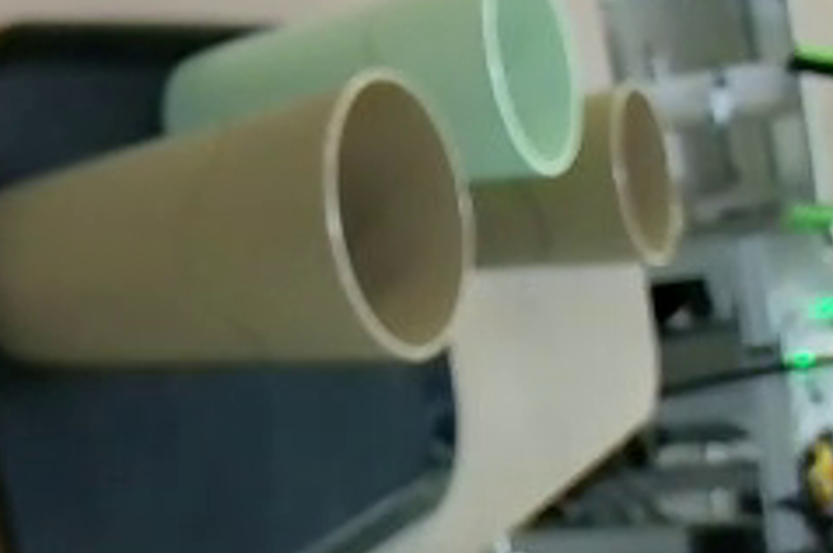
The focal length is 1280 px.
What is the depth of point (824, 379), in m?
2.256
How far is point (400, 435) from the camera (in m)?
0.678
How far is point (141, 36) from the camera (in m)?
0.513
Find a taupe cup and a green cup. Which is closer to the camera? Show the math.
Taupe cup: pixel (302, 229), depth ≈ 34.8 cm
Green cup: pixel (481, 43), depth ≈ 44.7 cm
Comparison: 34.8 < 44.7
Answer: taupe cup
